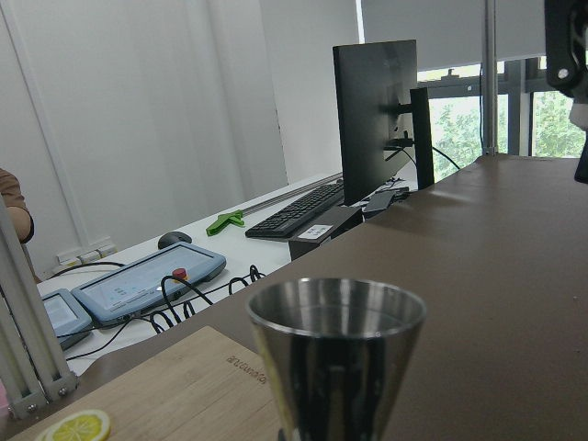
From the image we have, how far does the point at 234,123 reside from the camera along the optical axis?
2517mm

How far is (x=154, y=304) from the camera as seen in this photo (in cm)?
85.8

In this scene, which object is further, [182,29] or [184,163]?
[184,163]

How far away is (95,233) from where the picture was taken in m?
2.407

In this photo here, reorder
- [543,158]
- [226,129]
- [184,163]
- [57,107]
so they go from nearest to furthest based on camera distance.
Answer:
[543,158] → [57,107] → [226,129] → [184,163]

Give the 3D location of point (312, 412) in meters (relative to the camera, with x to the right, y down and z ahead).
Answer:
(0.006, 0.061, 0.136)

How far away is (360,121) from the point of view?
88.9 cm

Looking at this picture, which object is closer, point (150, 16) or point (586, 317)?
point (586, 317)

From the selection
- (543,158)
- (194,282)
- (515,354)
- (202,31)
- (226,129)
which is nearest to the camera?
(515,354)

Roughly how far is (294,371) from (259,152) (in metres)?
2.401

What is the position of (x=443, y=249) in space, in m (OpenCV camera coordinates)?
(0.247, 0.044, 0.710)

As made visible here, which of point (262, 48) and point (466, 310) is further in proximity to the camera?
point (262, 48)

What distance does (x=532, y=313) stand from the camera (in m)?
0.512

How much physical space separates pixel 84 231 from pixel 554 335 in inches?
93.49

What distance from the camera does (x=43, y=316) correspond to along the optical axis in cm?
46.5

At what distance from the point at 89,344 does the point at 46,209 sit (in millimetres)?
1748

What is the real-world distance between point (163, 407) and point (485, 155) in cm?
111.5

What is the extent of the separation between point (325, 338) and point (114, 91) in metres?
2.582

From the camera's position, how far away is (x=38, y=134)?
214.1 centimetres

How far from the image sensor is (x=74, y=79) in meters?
2.228

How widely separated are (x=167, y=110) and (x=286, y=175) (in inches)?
33.64

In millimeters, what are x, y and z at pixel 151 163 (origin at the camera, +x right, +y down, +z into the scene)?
(-865, -356, 2580)

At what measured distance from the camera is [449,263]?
26.08 inches
